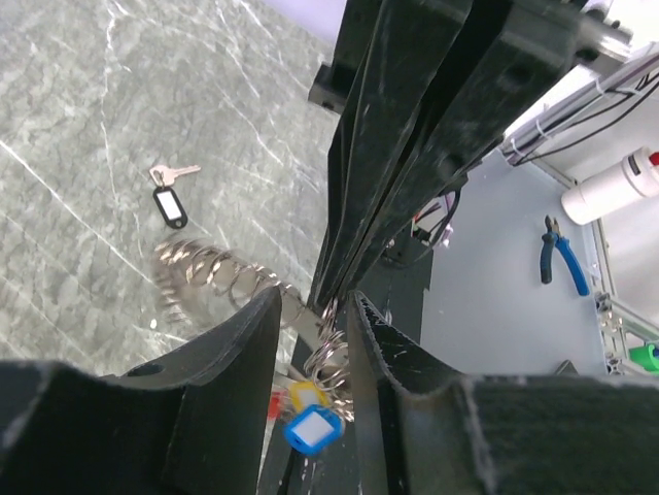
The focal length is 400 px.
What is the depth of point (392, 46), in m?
0.109
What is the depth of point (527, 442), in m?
0.030
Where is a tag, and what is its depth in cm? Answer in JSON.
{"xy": [166, 198], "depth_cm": 40.3}
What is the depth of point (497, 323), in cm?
56.7
